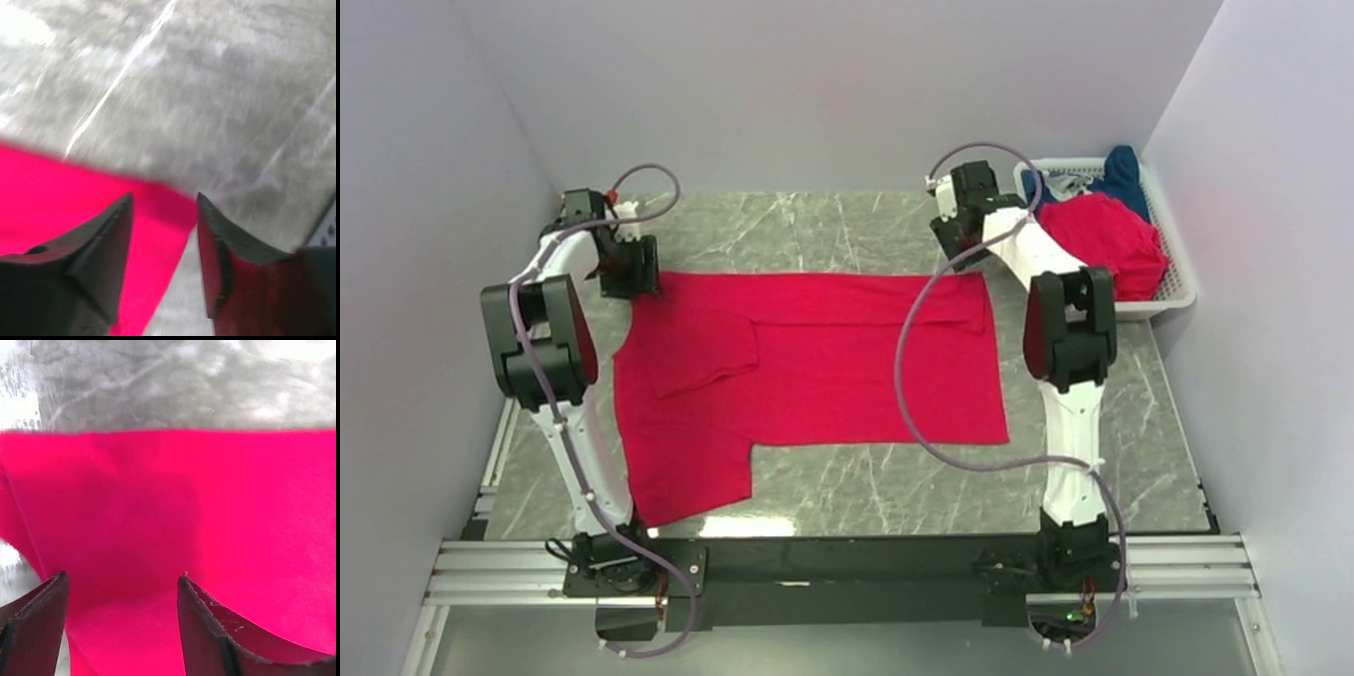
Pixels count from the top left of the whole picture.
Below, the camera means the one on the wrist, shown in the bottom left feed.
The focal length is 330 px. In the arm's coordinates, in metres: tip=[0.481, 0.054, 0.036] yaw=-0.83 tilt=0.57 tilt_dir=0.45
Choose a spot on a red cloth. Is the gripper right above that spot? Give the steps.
Red cloth: at (119, 658)
Where the gripper would land: (118, 571)
Error right in the image ≈ 0.001 m
Error up in the image ≈ -0.054 m
Image right, in the arm's axes = (cos(yaw), sin(yaw)) = (cos(-0.83), sin(-0.83)) = (0.675, -0.738)
Image up, in the arm's axes = (-sin(yaw), cos(yaw)) = (0.738, 0.675)
Move = error right * image right + error up * image up = 0.001 * (0.675, -0.738) + (-0.054) * (0.738, 0.675) = (-0.039, -0.037) m
Goal = tip + move = (0.481, 0.054) + (-0.039, -0.037) = (0.442, 0.017) m
Distance to move = sqrt((-0.039)^2 + (-0.037)^2) = 0.054 m
Lined up (within 0.02 m)? 0.054 >= 0.02, so no
